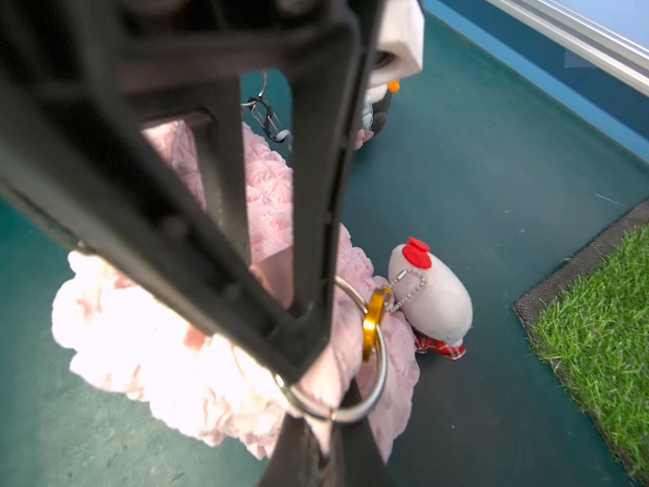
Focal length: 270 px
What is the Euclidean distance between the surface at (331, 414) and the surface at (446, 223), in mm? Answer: 260 millimeters
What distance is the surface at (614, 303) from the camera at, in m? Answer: 0.260 meters
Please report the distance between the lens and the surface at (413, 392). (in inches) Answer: 8.2 inches
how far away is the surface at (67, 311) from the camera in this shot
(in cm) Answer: 9.6 centimeters
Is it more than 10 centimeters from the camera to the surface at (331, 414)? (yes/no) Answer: no
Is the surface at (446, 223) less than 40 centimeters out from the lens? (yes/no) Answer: yes
